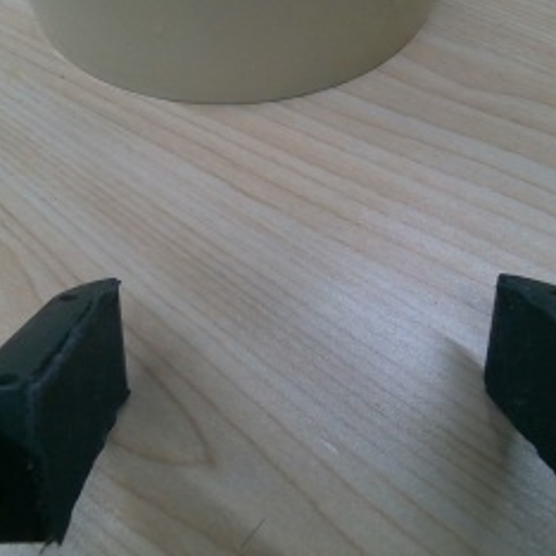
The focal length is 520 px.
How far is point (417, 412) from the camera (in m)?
0.100
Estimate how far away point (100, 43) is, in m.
0.133
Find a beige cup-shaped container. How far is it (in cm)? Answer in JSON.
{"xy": [196, 43], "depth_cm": 12.4}
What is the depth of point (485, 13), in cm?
16.1
